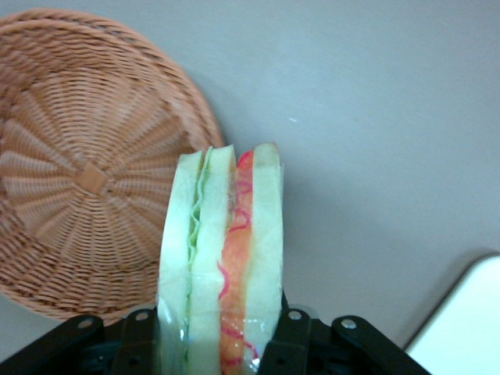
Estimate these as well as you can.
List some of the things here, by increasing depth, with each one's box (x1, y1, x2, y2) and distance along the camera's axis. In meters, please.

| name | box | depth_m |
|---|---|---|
| brown wicker basket | [0, 9, 223, 323] | 0.300 |
| white rectangular object | [407, 256, 500, 375] | 0.342 |

